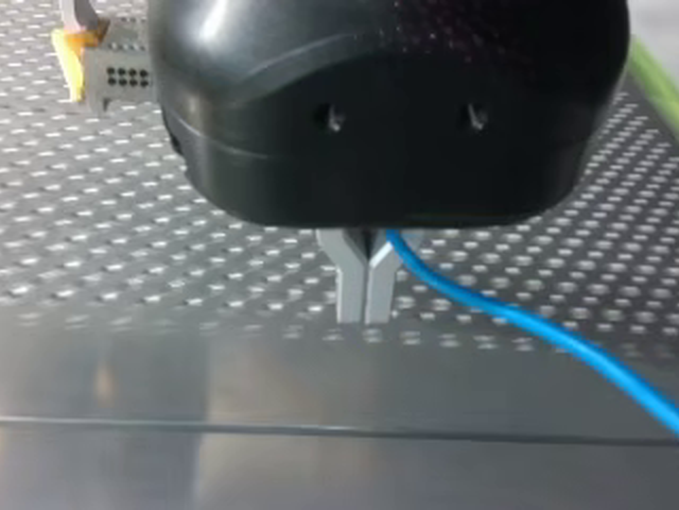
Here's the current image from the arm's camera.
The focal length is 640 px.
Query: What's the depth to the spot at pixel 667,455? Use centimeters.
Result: 29.8 cm.
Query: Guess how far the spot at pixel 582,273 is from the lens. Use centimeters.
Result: I'd say 38.7 cm.
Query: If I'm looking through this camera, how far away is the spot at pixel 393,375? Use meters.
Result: I'd estimate 0.303 m.
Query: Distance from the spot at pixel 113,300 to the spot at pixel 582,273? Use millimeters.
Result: roughly 265 mm
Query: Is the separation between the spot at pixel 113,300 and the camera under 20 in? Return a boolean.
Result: True
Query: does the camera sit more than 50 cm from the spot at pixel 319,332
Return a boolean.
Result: False
